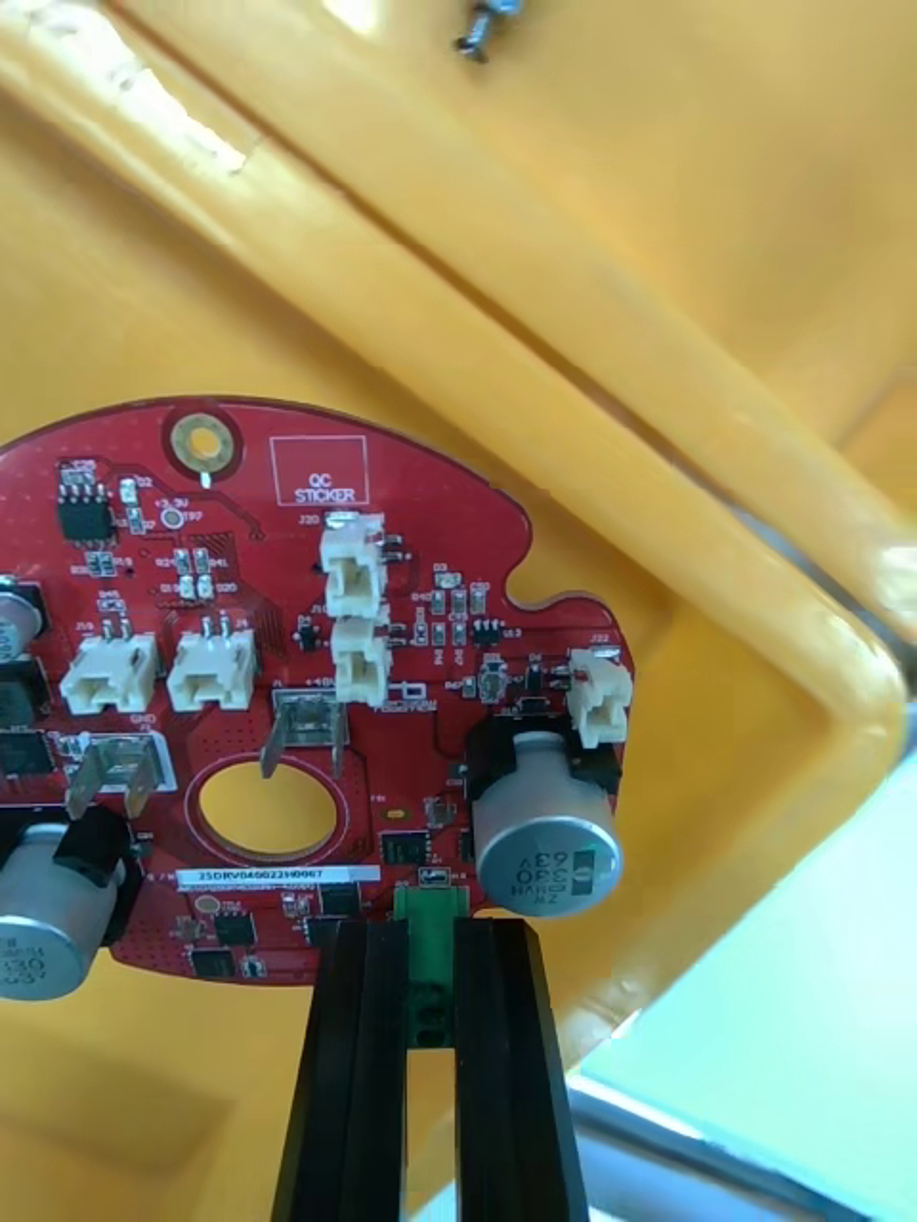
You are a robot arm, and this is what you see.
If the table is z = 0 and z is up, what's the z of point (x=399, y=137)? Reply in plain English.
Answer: Its height is 6.1 cm.
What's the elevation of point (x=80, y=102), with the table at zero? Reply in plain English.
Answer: Its height is 6.1 cm.
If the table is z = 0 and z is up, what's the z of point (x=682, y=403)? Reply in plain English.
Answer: It's 6.2 cm up.
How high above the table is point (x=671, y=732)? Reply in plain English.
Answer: It's 3.4 cm up.
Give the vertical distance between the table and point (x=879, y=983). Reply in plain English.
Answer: It's 0.0 cm up.
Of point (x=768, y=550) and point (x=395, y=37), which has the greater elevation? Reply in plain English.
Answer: Point (x=768, y=550) is higher.
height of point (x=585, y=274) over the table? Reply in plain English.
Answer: Its height is 6.2 cm.
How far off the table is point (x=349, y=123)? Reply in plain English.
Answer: Its height is 6.1 cm.
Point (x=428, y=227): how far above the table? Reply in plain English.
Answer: Its height is 6.1 cm.
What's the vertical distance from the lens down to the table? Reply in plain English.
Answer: It's 17.3 cm up.
